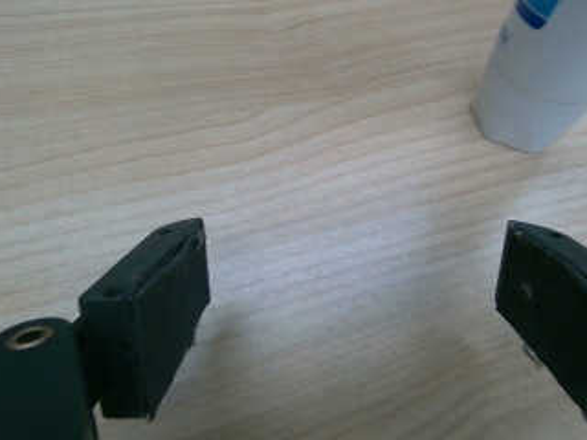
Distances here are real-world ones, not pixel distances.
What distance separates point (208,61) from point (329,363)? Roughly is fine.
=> 13 cm
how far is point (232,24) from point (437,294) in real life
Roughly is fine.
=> 15 cm
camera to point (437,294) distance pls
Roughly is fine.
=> 12 cm
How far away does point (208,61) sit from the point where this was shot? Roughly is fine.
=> 17 cm
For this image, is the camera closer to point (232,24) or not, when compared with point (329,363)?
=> no
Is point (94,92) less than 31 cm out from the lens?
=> yes
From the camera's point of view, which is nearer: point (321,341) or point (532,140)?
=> point (321,341)
